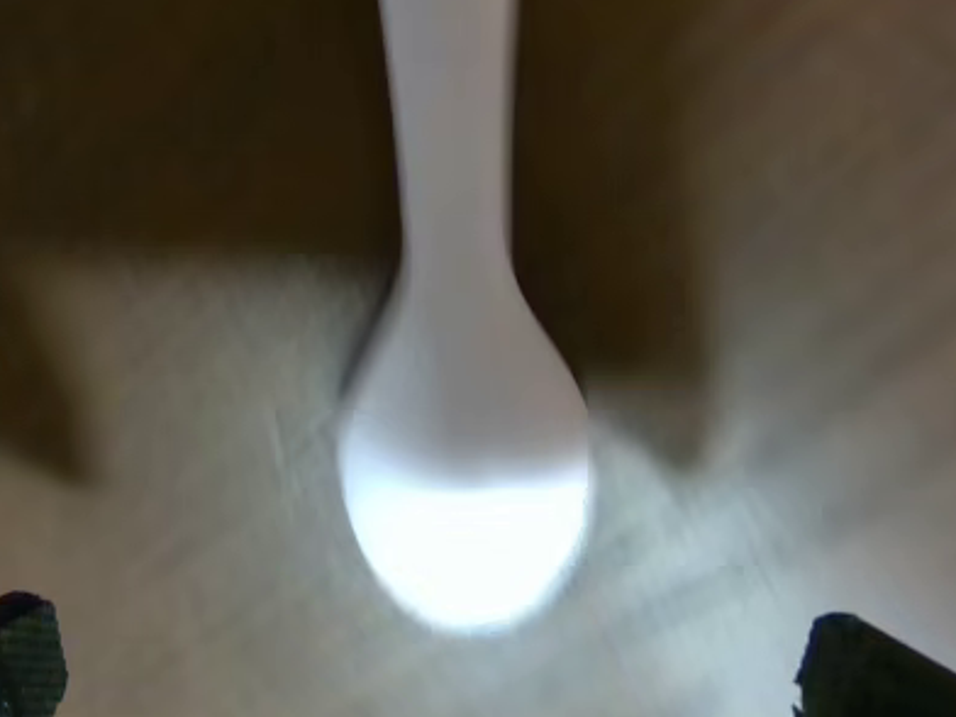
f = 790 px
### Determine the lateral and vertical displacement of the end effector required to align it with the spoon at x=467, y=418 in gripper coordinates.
0.006 metres to the right, 0.024 metres up

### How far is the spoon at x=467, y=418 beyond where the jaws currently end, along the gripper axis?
0.020 metres

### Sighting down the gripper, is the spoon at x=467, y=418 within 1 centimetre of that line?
nope

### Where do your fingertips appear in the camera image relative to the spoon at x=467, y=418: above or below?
below

